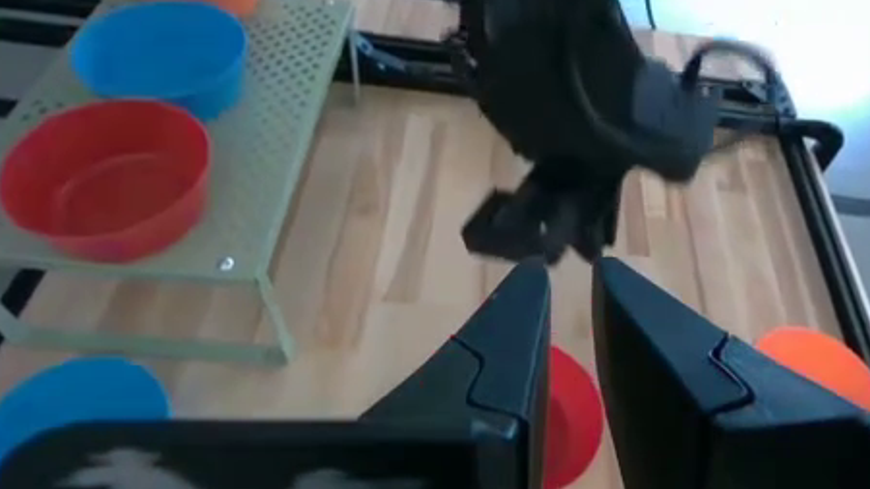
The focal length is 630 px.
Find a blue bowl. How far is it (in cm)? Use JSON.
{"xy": [161, 51], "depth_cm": 51.1}
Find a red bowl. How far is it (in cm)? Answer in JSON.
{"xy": [105, 174], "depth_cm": 43.6}
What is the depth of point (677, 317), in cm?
8.2
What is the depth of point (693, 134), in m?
0.314
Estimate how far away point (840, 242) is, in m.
0.666
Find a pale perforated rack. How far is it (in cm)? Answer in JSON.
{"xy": [298, 26], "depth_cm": 57.9}
